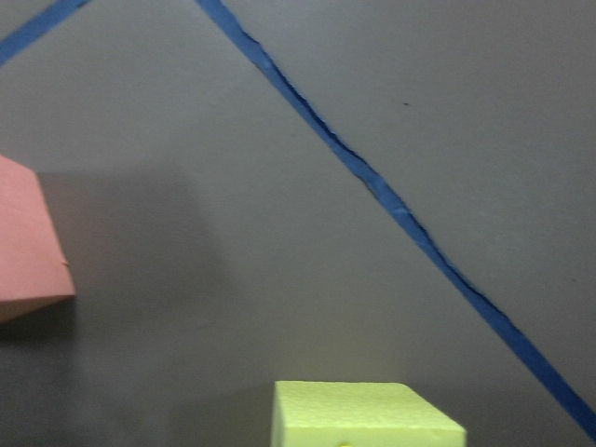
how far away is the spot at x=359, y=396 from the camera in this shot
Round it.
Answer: approx. 7in
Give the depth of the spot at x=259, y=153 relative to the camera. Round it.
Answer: approx. 8in
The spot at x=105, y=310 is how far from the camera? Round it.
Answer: approx. 8in
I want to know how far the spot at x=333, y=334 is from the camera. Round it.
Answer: approx. 8in
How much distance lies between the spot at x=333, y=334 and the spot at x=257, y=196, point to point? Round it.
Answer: approx. 3in
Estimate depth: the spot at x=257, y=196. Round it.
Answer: approx. 8in
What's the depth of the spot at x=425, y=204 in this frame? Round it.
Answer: approx. 8in
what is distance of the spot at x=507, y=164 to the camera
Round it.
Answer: approx. 9in
